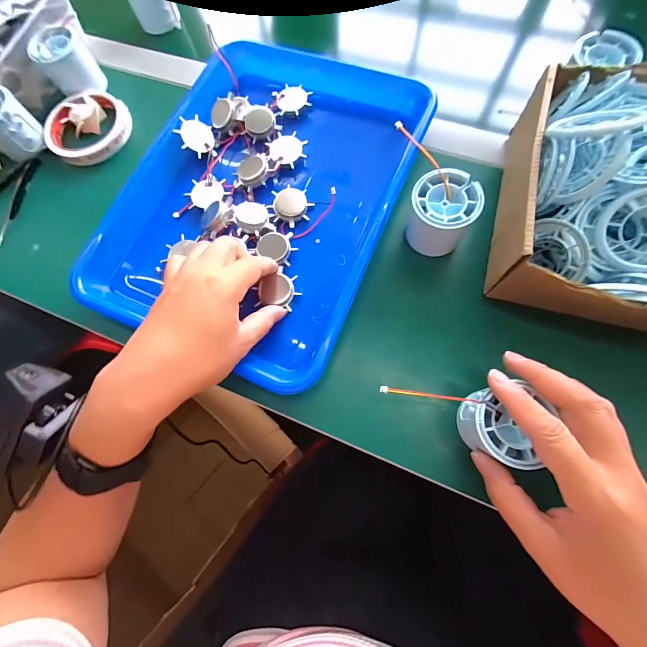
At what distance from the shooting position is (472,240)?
12.22 inches

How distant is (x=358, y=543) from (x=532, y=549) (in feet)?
0.781

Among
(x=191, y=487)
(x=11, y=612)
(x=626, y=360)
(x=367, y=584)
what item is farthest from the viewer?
(x=191, y=487)

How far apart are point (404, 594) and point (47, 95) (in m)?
0.703

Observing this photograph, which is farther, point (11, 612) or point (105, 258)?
point (105, 258)

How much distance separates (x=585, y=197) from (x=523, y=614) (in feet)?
1.176

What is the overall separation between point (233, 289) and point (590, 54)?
0.404 m

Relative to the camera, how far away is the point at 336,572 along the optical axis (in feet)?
1.251

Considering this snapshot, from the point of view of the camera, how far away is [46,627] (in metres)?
0.198

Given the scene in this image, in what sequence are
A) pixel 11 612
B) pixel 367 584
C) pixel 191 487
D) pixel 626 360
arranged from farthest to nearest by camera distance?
pixel 191 487 > pixel 367 584 > pixel 626 360 > pixel 11 612

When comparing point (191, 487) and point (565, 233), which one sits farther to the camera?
point (191, 487)

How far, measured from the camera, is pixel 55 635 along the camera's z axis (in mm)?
197

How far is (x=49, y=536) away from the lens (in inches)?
9.48

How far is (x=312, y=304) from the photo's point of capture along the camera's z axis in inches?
11.91

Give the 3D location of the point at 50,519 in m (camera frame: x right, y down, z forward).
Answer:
(-0.199, 0.143, 0.240)

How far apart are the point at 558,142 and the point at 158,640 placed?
794 millimetres

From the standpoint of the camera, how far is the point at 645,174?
22.4 cm

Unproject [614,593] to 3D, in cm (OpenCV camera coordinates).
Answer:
(15.3, 14.2, 17.5)

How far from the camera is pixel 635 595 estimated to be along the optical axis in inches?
6.67

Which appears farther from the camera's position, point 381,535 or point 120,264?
point 381,535

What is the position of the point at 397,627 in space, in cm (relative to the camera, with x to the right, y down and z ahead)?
(7.5, 31.1, 34.0)

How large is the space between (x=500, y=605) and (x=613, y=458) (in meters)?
0.225

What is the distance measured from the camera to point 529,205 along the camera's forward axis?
235 millimetres
